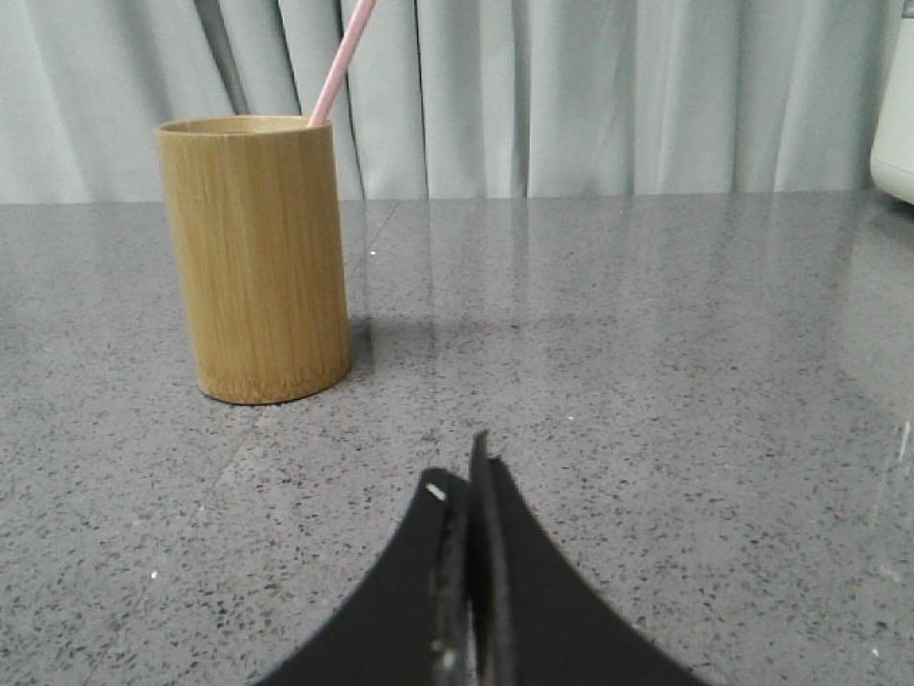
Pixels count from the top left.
(1) fingertips to the chopstick under 10 cm?
Solution: nope
(2) In this wrist-cam shot, is the holder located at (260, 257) on the left or the right side of the fingers? Answer in a sentence.
Solution: Compared with the jaws, the holder is off to the left.
(3) The holder — how far ahead of the fingertips along the approach axis (centimetres)? Answer in a sentence.
Solution: The remaining forward travel before the fingers are even with the holder is 21.3 cm.
